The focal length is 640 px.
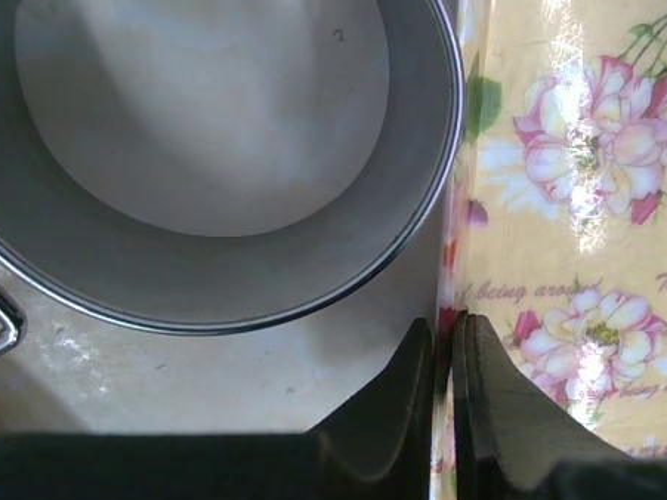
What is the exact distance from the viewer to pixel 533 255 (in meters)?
0.145

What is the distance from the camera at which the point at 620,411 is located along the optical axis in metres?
0.169

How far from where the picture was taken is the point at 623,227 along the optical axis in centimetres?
14.5

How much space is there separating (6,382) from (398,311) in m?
0.081

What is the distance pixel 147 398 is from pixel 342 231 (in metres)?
0.061

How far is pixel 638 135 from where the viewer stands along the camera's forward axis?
0.135 m

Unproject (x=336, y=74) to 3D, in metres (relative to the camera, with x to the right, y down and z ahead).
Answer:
(0.001, -0.034, 0.125)

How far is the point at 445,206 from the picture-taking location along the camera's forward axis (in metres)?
0.137

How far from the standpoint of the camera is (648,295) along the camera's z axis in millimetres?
154

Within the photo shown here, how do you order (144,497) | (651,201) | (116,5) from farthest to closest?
(651,201), (116,5), (144,497)

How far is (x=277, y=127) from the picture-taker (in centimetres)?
12.8

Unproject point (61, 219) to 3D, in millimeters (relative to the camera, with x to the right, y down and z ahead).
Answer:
(-43, -5, 112)

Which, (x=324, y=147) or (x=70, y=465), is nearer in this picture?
(x=70, y=465)

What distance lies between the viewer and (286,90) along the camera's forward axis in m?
0.125

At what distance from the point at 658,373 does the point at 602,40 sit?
0.095m

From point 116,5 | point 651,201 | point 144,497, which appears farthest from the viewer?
point 651,201

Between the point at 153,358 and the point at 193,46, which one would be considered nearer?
the point at 193,46

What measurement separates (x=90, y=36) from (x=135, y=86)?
0.034 ft

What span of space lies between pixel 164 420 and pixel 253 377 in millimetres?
21

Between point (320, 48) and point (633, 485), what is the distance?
10.3cm

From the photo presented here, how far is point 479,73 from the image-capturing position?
0.126 metres

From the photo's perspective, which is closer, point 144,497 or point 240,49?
point 144,497

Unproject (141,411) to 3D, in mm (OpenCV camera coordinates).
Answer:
(-41, 35, 149)
